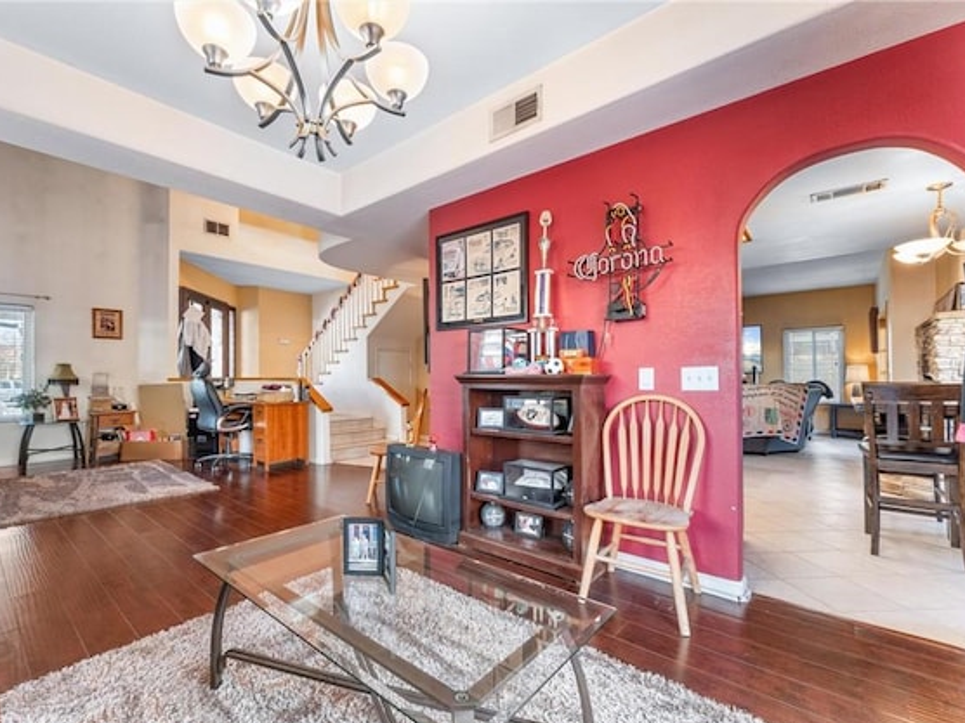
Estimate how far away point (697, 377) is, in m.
2.35
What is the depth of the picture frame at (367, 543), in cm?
172.9
